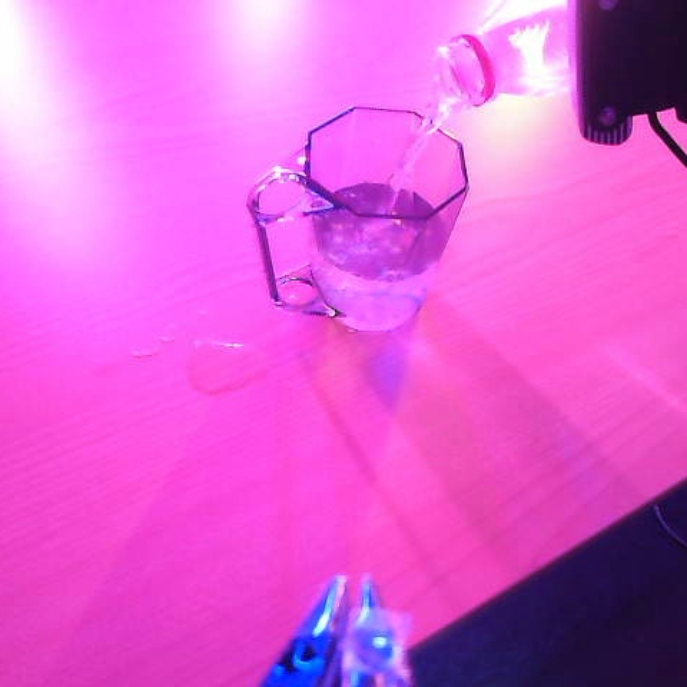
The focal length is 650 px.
offset from gripper axis to the bottle located at (x=515, y=56): Right: 5.2 centimetres; up: 5.1 centimetres
measured depth of the bottle located at (x=515, y=56): 29.6 centimetres
